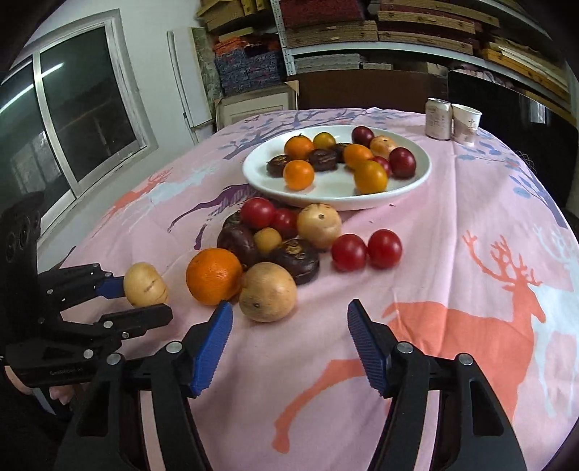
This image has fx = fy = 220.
To bring the brownish-yellow round fruit @ x=268, y=296 to the red tomato @ x=384, y=246, should the robot move it toward the left or the right side of the image? Right.
To get to the white plate @ x=334, y=188, which way along the depth axis does the red tomato @ x=384, y=246 move, closer to the camera or farther from it? Farther.
Compared with the brownish-yellow round fruit @ x=268, y=296, which side is the paper cup @ x=465, y=128 on in the image, left or right? Right.
Versus the paper cup @ x=465, y=128, is the white plate @ x=334, y=188 further right or further left in the image? Left.
If someone slid the brownish-yellow round fruit @ x=268, y=296 over to the white plate @ x=334, y=188, would it travel up or down in the frame? Up.
On screen, must the brownish-yellow round fruit @ x=268, y=296 move down or up to reach the paper cup @ x=465, y=128? Up.
